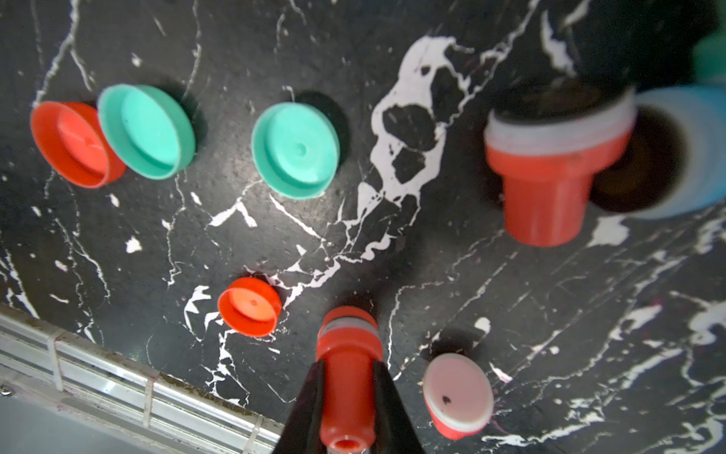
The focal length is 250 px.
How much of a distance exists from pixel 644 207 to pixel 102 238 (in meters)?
0.186

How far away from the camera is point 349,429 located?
0.069m

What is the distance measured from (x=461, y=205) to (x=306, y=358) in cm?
10.2

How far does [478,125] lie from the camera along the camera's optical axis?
0.073 m

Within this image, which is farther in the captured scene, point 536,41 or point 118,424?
point 118,424

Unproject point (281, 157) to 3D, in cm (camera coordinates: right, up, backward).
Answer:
(-2.3, 2.2, -8.3)

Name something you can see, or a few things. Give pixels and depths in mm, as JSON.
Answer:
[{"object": "red stamp", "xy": [347, 334], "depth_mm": 90}, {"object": "loose red cap", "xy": [250, 306], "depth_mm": 116}, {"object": "tabletop", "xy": [511, 314], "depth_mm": 100}]

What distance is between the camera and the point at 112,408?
0.609 ft

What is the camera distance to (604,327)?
3.81 inches

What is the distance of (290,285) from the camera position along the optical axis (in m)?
0.109

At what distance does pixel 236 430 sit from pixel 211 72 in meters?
0.205

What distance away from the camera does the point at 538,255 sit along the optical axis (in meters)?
0.088

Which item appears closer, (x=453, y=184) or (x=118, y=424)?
(x=453, y=184)

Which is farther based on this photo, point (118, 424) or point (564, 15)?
point (118, 424)

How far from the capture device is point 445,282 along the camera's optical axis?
9.8 cm

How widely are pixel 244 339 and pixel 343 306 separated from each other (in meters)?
0.059

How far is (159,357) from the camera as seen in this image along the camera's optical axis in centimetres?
14.9

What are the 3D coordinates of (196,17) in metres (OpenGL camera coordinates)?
(-0.043, 0.055, -0.070)
